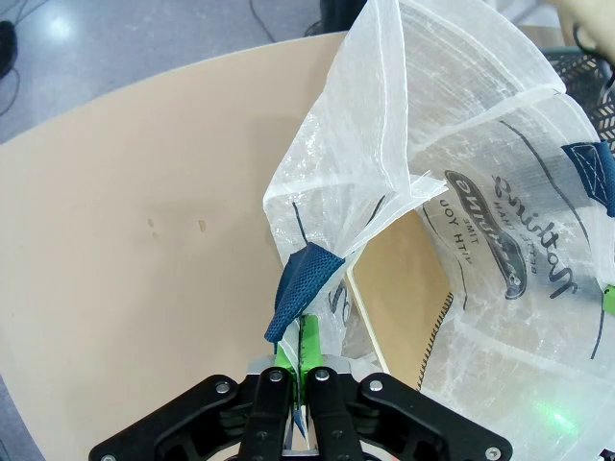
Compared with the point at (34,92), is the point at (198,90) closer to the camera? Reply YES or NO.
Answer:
YES
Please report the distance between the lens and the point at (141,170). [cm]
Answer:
36.1 centimeters
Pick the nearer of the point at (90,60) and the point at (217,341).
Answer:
the point at (217,341)
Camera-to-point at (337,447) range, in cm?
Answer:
7.1 centimeters
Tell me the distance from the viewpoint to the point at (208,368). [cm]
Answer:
37.1 centimeters
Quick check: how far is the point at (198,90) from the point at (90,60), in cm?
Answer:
129.2 centimeters
